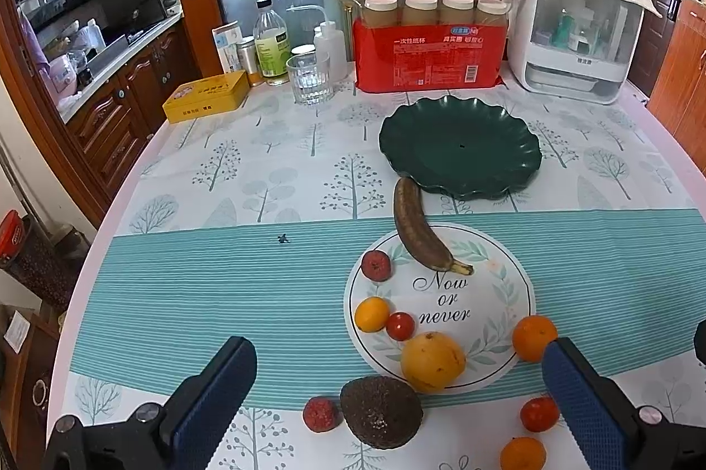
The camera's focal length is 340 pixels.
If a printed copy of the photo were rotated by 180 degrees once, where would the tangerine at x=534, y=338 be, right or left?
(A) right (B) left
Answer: (B)
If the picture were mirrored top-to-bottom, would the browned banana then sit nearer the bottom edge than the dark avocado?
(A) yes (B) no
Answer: (A)
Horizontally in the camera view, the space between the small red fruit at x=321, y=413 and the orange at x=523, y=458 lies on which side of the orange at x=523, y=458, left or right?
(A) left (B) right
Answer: (A)
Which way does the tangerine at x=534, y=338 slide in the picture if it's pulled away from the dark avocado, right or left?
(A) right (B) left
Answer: (A)
